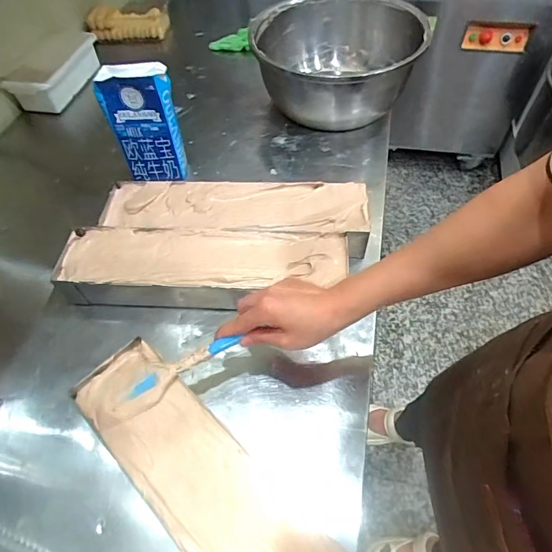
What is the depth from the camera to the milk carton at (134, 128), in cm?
67.2
